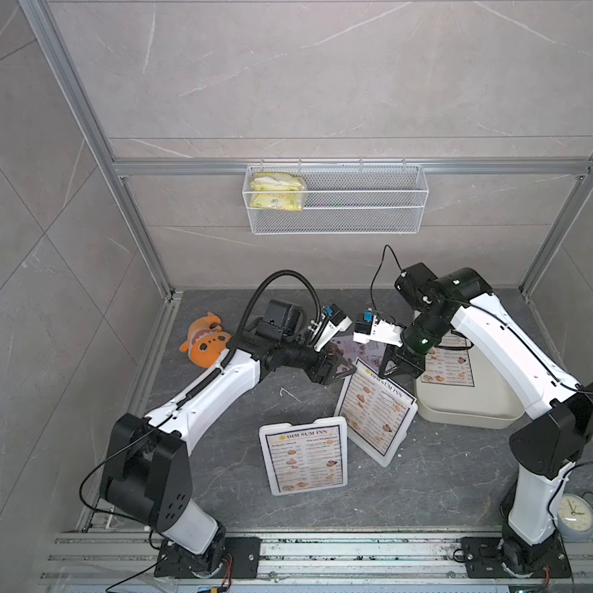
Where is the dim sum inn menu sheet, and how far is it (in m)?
(310, 458), 0.769 m
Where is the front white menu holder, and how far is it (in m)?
(304, 457), 0.768 m
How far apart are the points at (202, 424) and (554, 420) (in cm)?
44.6
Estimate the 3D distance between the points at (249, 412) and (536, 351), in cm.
69.2
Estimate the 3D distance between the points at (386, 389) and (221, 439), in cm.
43.7
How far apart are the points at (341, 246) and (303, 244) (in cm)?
11.7
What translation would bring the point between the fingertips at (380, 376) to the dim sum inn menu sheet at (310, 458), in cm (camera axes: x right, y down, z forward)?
-14.0, 16.8, 0.8
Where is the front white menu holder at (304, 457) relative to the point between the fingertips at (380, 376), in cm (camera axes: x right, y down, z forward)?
-15.3, 16.6, 0.6
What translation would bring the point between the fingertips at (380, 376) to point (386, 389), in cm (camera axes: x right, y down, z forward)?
1.4, 2.6, 0.3
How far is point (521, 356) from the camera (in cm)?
51.4
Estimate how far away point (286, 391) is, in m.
0.996
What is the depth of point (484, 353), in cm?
56.1
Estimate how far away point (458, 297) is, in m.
0.555
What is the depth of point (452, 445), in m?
0.905
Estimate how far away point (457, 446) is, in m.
0.905
